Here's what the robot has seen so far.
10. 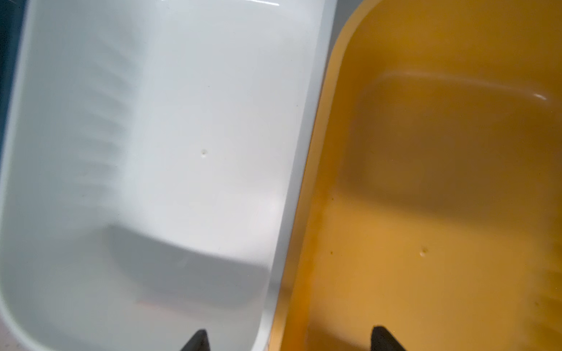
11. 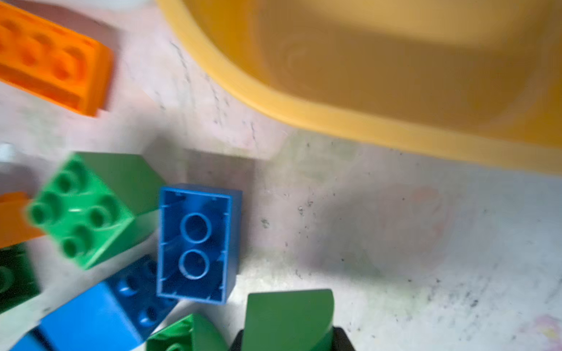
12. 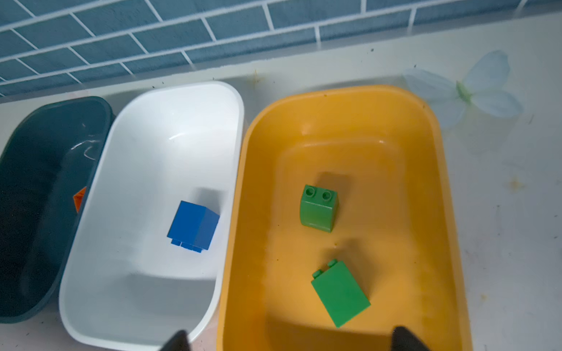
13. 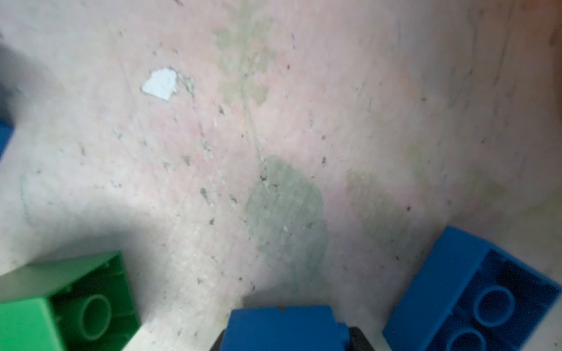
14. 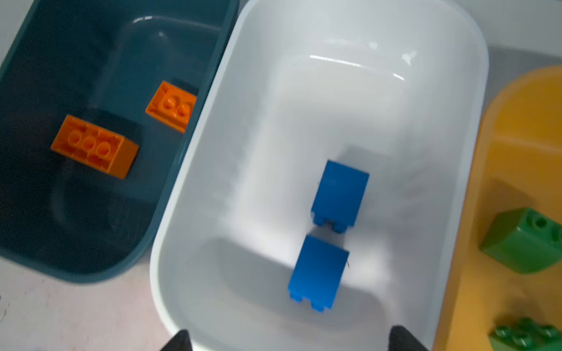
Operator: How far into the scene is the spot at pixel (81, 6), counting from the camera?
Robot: About 9.4 inches.
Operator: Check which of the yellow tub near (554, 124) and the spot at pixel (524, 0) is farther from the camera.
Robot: The spot at pixel (524, 0).
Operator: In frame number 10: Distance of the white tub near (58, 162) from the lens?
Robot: About 6.4 inches.
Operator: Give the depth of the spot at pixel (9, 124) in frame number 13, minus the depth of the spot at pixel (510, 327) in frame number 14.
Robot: -2.8 inches.
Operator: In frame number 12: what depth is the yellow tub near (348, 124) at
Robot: About 10.1 inches.
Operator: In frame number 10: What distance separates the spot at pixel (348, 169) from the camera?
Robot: About 6.7 inches.
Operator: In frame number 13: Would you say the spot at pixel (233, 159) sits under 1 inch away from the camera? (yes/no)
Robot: No.
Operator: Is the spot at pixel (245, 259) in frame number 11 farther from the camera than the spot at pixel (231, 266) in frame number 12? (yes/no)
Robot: No.
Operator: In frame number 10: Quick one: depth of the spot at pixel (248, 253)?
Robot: About 7.0 inches.
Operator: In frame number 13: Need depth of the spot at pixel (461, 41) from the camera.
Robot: About 3.5 inches.
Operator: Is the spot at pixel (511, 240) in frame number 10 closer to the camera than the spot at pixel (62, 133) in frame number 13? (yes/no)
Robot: No.
